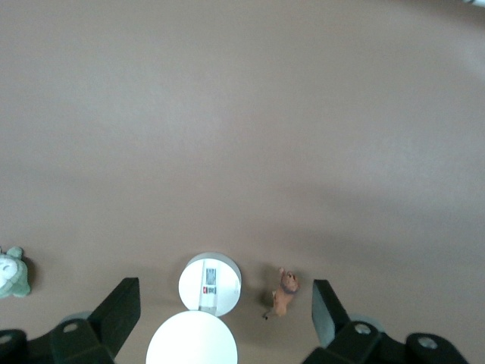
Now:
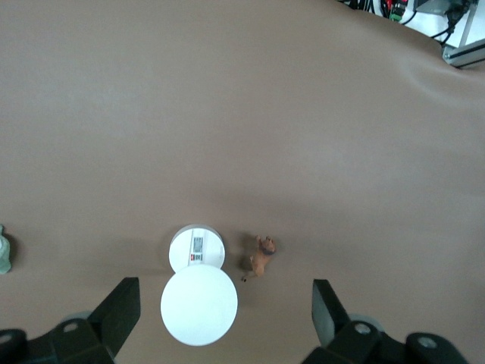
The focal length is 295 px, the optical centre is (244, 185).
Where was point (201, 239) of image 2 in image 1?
[214, 270]
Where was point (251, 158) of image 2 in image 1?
[271, 179]
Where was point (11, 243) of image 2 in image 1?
[29, 266]
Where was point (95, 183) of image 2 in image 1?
[105, 206]
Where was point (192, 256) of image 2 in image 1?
[205, 289]
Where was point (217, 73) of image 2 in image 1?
[230, 83]
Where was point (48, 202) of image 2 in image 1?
[62, 225]
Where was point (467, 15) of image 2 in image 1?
out of view
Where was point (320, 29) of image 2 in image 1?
[355, 20]
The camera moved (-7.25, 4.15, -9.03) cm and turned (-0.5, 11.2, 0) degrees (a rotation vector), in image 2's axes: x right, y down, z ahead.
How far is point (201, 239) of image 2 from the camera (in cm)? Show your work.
Same point in image 1: (214, 270)
Lens distortion: small
With the camera's turn undone = (214, 270) rotated by (0.5, -11.2, 0) degrees = (154, 271)
Shift in x = 154 - 201 = -47 px
Pixels from centre = 154 - 244 = -90 px
Depth = (focal length × move right - pixels from centre × move ahead) / shift = (295 × (-7.25) - (-90) × (-9.03)) / (-47) = (-2138.75 - 812.7) / (-47) = -2951.45 / (-47) = 62.8 cm
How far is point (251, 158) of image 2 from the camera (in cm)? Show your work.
Same point in image 1: (271, 179)
Lens distortion: small
With the camera's turn undone = (271, 179) rotated by (0.5, -11.2, 0) degrees = (213, 176)
Shift in x = 213 - 251 = -38 px
Pixels from centre = 213 - 244 = -31 px
Depth = (focal length × move right - pixels from centre × move ahead) / shift = (295 × (-7.25) - (-31) × (-9.03)) / (-38) = (-2138.75 - 279.93) / (-38) = -2418.68 / (-38) = 63.6 cm
